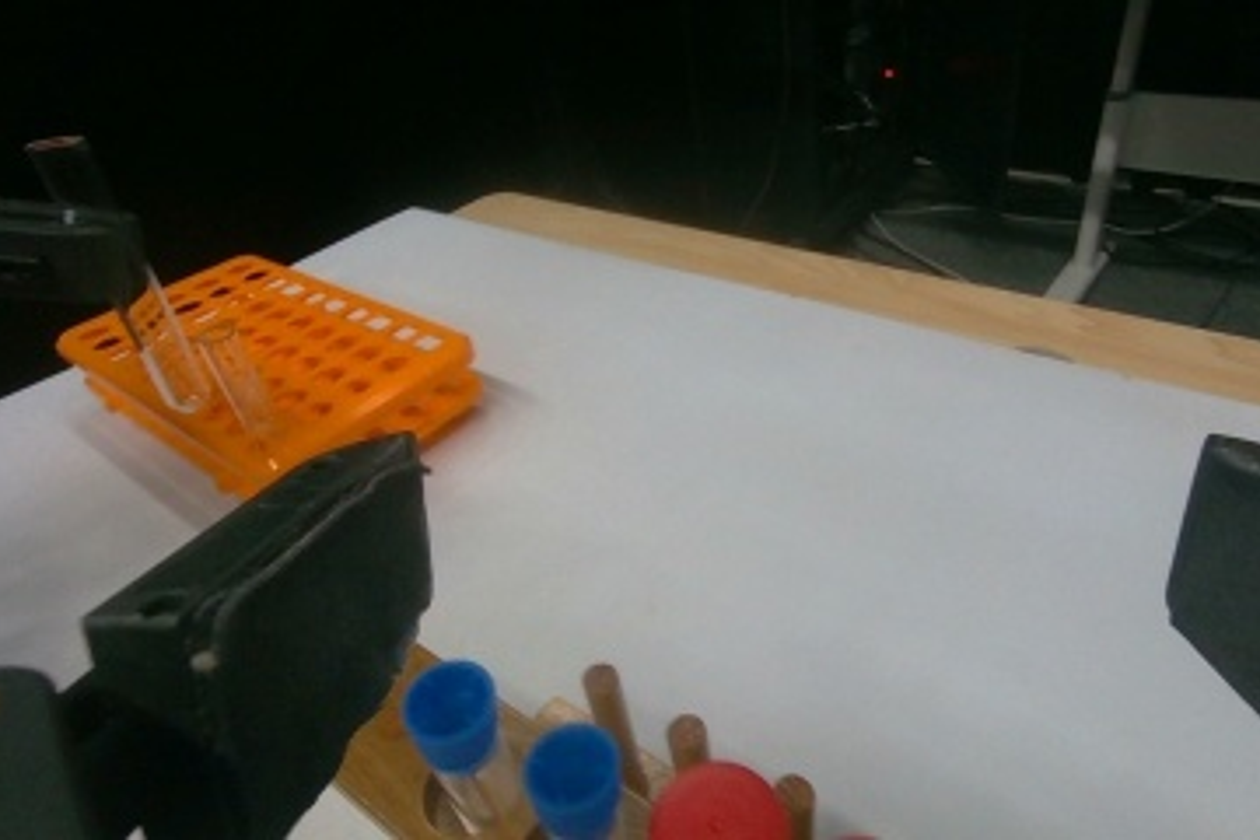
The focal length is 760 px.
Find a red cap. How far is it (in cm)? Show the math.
Pixel: (719, 803)
Edge pixels: (659, 801), (778, 801)
Size in pixels = 778 - 659 = 119 px
Physical size ≈ 1.8 cm
Distance = focal length * physical size / size in pixels = 760 * 1.8 / 119 = 11.5 cm
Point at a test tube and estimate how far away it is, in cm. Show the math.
Pixel: (449, 708)
Edge pixels: (431, 764), (505, 742)
Size in pixels = sqrt((505 - 431)^2 + (764 - 742)^2) = 77 px
Physical size ≈ 1.4 cm
Distance = focal length * physical size / size in pixels = 760 * 1.4 / 77 = 13.8 cm
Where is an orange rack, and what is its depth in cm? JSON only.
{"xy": [369, 376], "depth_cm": 37.8}
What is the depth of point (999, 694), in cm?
26.2
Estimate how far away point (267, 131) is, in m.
1.155
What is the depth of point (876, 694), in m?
0.267
